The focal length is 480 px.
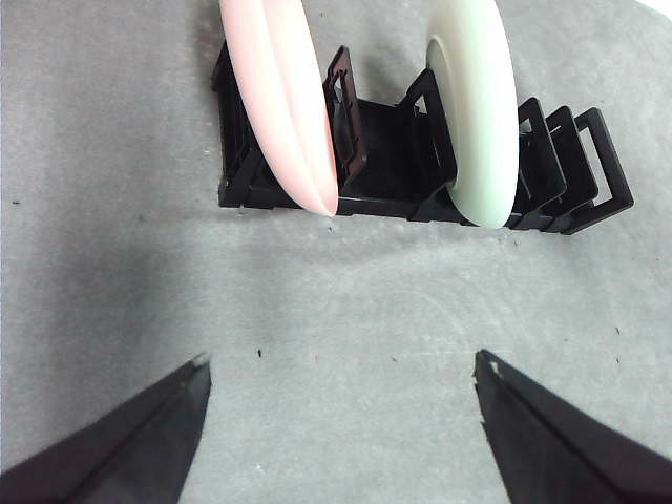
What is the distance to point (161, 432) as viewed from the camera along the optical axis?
9.6 cm

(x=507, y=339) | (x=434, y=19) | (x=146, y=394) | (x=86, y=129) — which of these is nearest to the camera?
(x=146, y=394)

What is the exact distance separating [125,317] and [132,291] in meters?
0.018

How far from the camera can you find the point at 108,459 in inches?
3.11

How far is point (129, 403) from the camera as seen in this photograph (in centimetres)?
9.6

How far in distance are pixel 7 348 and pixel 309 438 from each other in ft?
0.620

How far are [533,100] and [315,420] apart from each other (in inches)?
14.18

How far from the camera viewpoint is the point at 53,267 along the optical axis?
0.293 meters

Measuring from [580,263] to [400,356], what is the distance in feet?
0.887

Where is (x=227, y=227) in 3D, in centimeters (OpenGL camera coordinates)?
(-8.7, 1.9, -35.5)

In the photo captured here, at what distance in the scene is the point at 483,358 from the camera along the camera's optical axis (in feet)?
0.384

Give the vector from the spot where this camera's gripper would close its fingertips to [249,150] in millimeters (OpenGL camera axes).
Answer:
(-61, 94, -181)

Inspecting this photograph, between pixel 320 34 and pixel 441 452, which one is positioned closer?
pixel 441 452

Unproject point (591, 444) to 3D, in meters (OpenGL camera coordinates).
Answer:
(0.041, -0.032, -0.079)

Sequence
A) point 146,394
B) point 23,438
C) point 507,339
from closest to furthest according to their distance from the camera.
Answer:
point 146,394 → point 23,438 → point 507,339

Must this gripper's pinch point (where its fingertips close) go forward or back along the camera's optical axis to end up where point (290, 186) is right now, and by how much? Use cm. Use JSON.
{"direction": "forward", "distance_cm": 15.3}

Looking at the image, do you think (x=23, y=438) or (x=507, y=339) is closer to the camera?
(x=23, y=438)

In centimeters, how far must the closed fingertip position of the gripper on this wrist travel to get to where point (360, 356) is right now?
24.7

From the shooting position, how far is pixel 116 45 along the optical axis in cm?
36.9

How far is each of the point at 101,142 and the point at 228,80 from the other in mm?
103

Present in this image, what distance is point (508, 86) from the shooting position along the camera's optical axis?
11.59 inches

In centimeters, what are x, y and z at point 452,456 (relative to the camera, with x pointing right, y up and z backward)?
(8.3, -15.7, -36.8)

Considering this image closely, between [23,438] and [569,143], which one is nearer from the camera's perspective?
[23,438]

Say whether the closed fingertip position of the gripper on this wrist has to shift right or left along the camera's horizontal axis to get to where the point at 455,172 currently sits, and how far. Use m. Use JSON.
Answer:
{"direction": "right", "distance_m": 0.084}

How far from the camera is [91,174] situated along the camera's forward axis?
12.77 inches

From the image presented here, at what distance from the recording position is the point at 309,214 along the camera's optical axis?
39.2 cm

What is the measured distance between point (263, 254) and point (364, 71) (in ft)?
0.785
